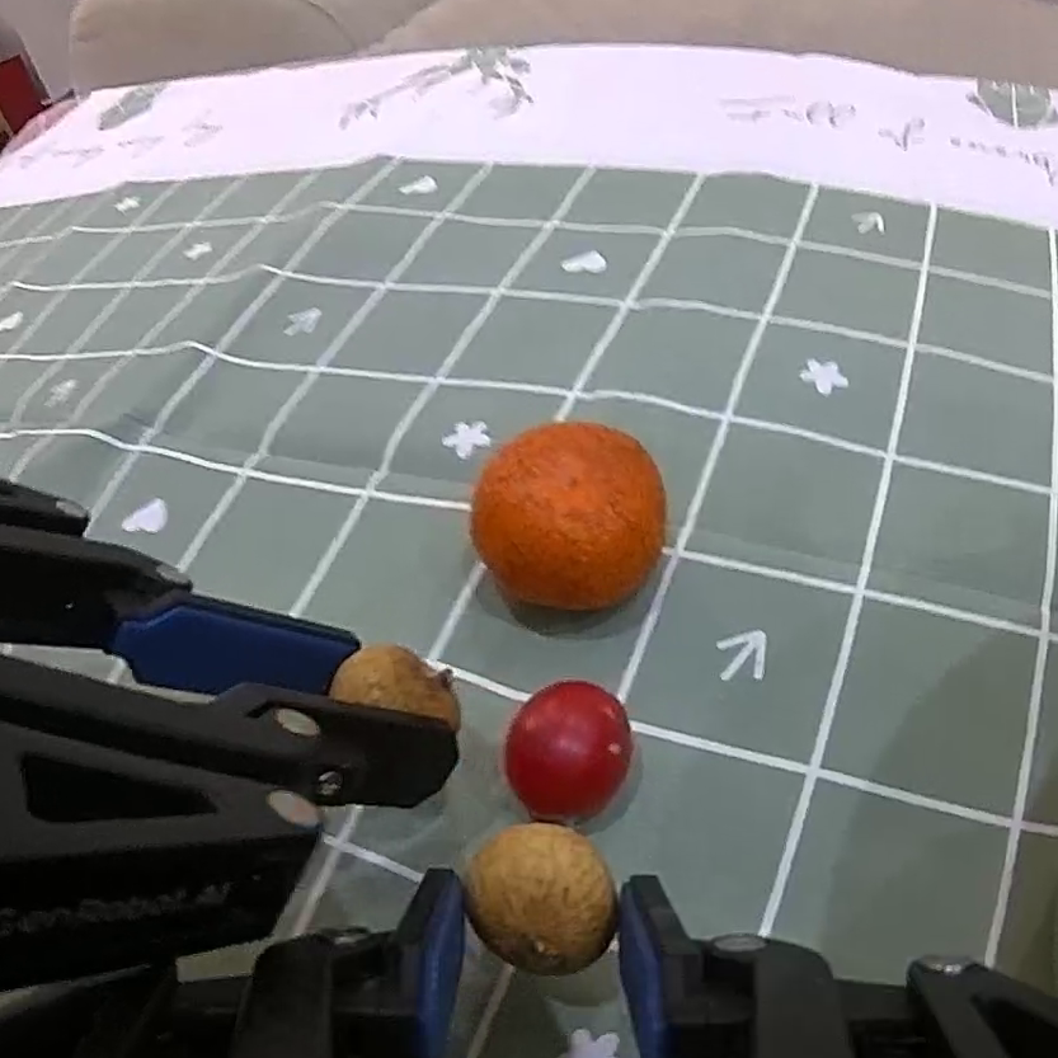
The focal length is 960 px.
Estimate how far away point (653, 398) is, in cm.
27.4
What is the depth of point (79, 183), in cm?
48.8
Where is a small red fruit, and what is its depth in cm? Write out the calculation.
Position in the image: (569, 747)
Edge pixels: (503, 750), (633, 750)
Apparent size = 633 - 503 = 130 px
True size ≈ 2.7 cm
Distance from the camera = focal length · true size / apparent size = 960 · 2.7 / 130 = 19.9 cm
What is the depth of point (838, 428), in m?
0.257
